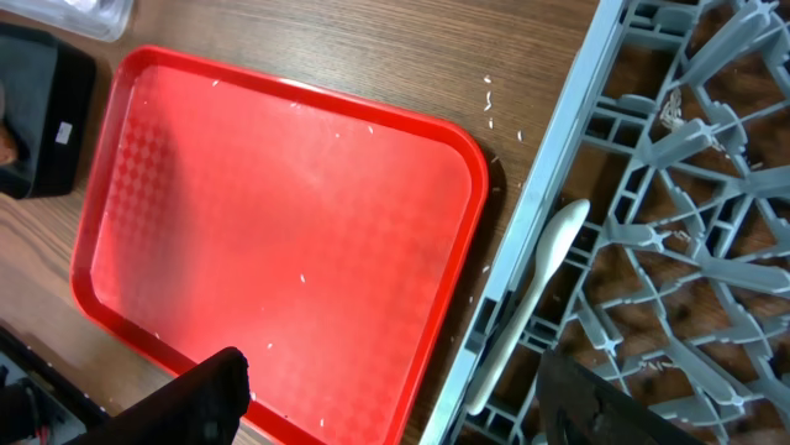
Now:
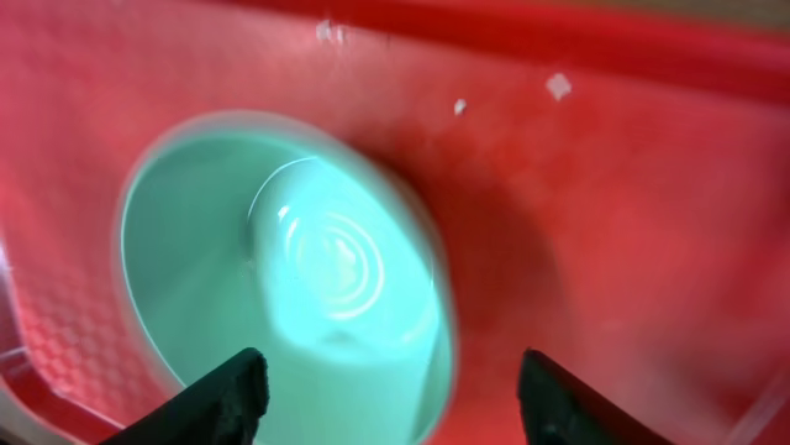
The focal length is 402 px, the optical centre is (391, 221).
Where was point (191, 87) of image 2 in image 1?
[234, 119]
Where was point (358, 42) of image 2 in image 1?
[304, 106]
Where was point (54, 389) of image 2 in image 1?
[98, 298]
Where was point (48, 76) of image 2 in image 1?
[168, 111]
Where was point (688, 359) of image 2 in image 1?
[421, 243]
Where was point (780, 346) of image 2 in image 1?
[451, 234]
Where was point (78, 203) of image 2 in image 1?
[160, 174]
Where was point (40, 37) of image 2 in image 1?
[171, 95]
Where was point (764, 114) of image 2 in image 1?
[436, 139]
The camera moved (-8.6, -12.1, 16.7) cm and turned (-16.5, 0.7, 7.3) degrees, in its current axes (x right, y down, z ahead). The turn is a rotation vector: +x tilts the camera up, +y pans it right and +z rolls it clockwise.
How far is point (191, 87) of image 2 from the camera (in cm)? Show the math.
Same point in image 1: (234, 119)
Lens distortion: small
With the camera's turn undone = (234, 119) rotated by (16.5, -0.7, -7.3) degrees = (188, 7)
Shift in y = 7 − 87 = -80 px
Pixels from centre = 7 − 221 = -214 px
Depth = (focal length × move down − pixels from centre × move ahead) / shift = (402 × (-12.1) − (-214) × 16.7) / (-80) = (-4864.2 − (-3573.8)) / (-80) = -1290.4 / (-80) = 16.1 cm
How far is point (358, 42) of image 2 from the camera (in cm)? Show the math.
Same point in image 1: (304, 106)
Lens distortion: small
With the camera's turn undone = (304, 106) rotated by (16.5, -0.7, -7.3) degrees = (263, -20)
Shift in x = 263 − 358 = -95 px
Pixels from centre = 263 − 391 = -128 px
Depth = (focal length × move right − pixels from centre × move ahead) / shift = (402 × (-8.6) − (-128) × 16.7) / (-95) = (-3457.2 − (-2137.6)) / (-95) = -1319.6 / (-95) = 13.9 cm
